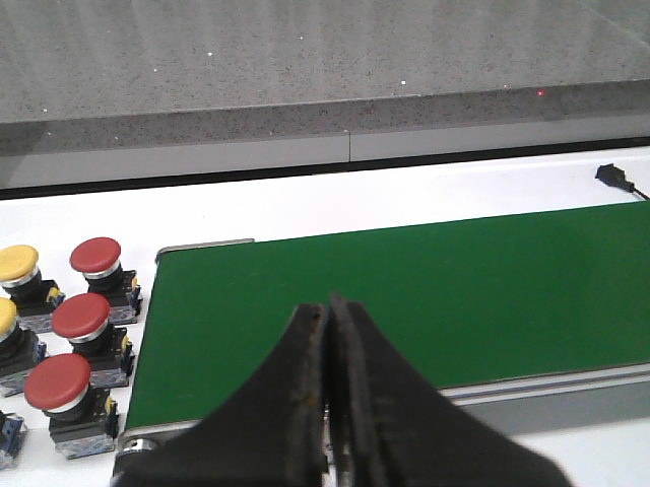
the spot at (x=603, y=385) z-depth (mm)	313
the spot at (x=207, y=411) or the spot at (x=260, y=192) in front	spot at (x=207, y=411)
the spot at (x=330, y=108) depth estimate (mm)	539
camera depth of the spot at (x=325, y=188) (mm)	576
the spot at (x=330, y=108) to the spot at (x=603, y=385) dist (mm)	360
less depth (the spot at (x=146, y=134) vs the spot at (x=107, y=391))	spot at (x=107, y=391)
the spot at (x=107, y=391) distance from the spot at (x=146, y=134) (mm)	293
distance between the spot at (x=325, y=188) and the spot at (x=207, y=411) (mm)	325
